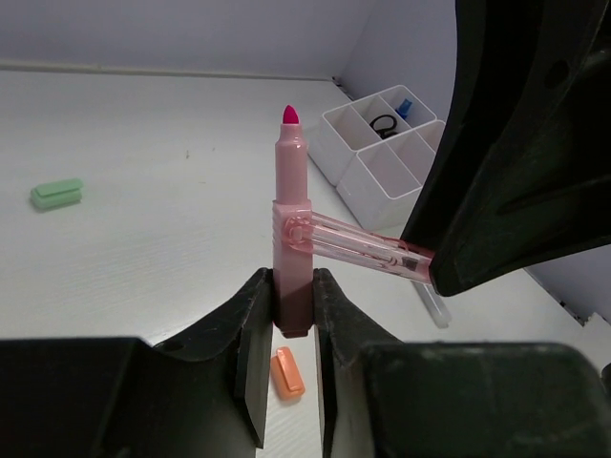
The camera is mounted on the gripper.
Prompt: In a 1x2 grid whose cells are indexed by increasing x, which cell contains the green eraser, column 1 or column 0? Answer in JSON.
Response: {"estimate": "column 0"}

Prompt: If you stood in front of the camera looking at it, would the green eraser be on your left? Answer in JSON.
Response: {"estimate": "no"}

